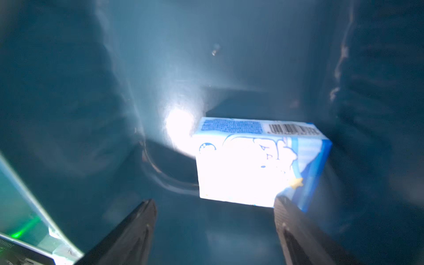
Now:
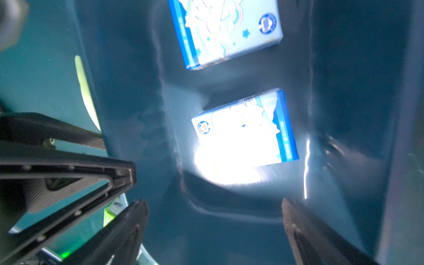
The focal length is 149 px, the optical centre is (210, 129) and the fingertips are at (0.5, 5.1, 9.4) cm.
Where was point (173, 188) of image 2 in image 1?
[132, 160]
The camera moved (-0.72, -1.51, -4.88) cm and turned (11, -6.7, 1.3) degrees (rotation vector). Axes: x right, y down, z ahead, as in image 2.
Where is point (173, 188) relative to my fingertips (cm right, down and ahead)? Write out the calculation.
In image 1: (132, 160)
Lens distortion: small
With the camera's turn undone = (132, 160) rotated by (-11, 6.7, -1.3) degrees = (150, 191)
Disparity in x = 150 - 173 = -23 px
Pixels from centre = 150 - 210 = -60 px
Depth = (focal length · move right - pixels from centre · move ahead) / disparity = (149 · (-0.72) - (-60) · (-4.88)) / (-23) = (-107.28 - 292.8) / (-23) = -400.08 / (-23) = 17.4 cm
Right of the camera ≈ -4.4 cm
Down from the camera ≈ 6.5 cm
From the fingertips = (right, down, depth) - fingertips = (-4.4, 6.5, 17.4) - (0.5, 5.1, 9.4) = (-4.9, 1.4, 8.0) cm
Is that point where the fingertips would close? no
